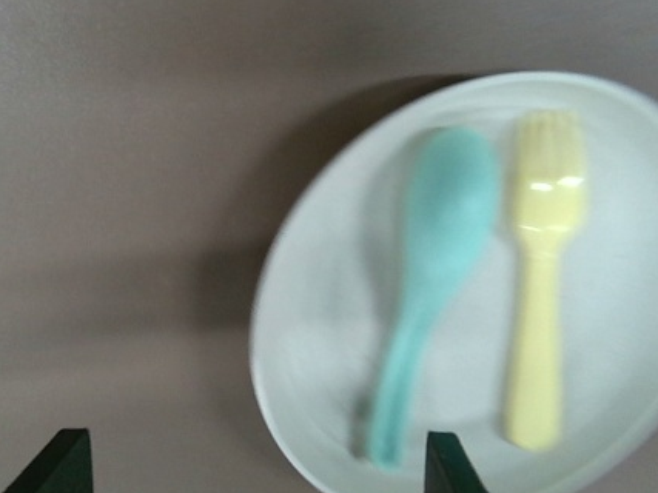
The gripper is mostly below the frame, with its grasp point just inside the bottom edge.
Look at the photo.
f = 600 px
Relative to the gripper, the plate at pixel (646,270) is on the right.
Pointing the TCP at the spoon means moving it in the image up.
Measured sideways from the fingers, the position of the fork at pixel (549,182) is 4.3 inches to the right.
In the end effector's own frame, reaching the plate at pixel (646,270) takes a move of 6.6 inches to the right, 1.7 inches up and 4.2 inches forward.
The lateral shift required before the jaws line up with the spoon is 2.7 inches to the right.
